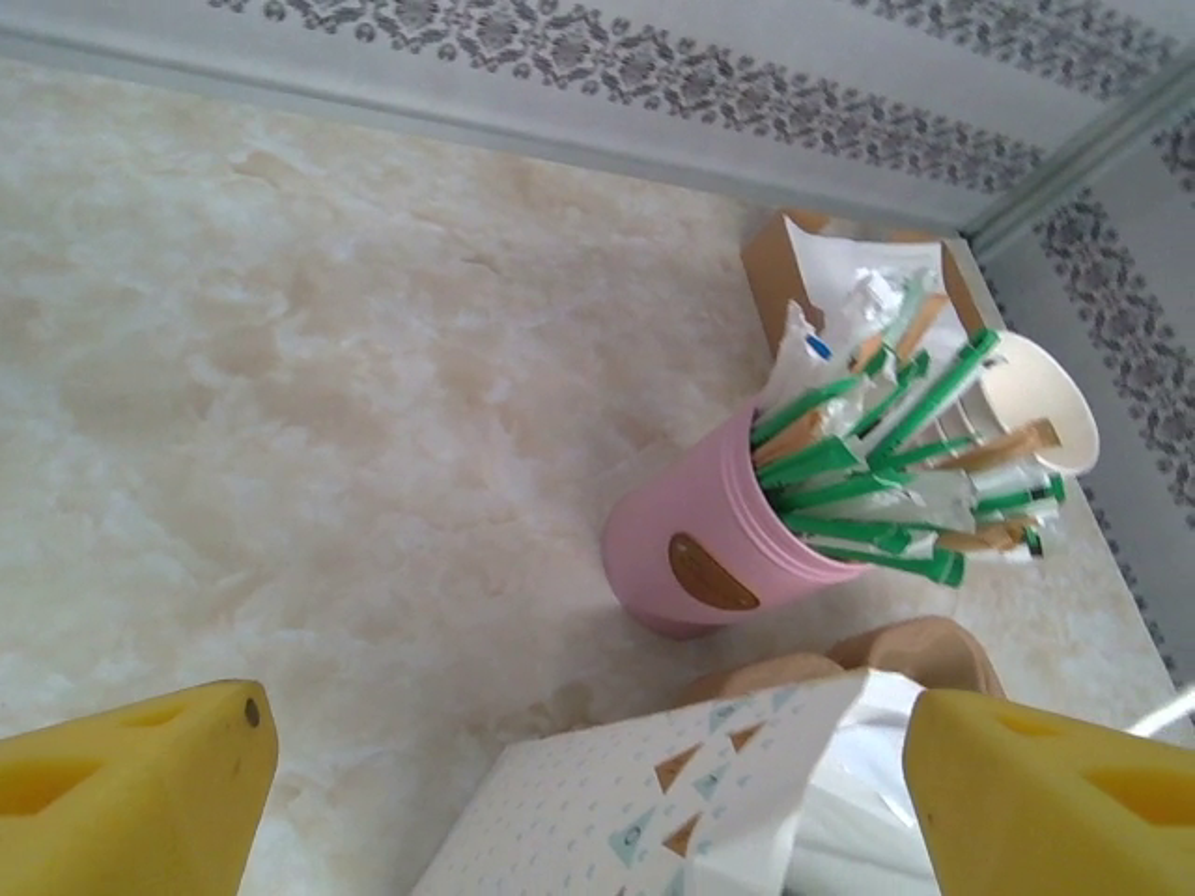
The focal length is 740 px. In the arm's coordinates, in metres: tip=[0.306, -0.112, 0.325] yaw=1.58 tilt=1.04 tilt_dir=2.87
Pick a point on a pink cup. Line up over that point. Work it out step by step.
Pink cup: at (699, 555)
Going straight down, the gripper lands at: (301, 825)
Error right in the image ~ 0.161 m
Error up in the image ~ 0.128 m
Image right, in the arm's axes = (cos(yaw), sin(yaw)) = (cos(1.58), sin(1.58)) = (-0.009, 1.000)
Image up, in the arm's axes = (-sin(yaw), cos(yaw)) = (-1.000, -0.009)
Move = error right * image right + error up * image up = 0.161 * (-0.009, 1.000) + 0.128 * (-1.000, -0.009) = (-0.129, 0.160) m
Goal = tip + move = (0.306, -0.112) + (-0.129, 0.160) = (0.177, 0.048) m
Distance to move = sqrt((-0.129)**2 + 0.160**2) = 0.206 m
Lined up before moving (within 0.02 m)? 0.206 >= 0.02, so no
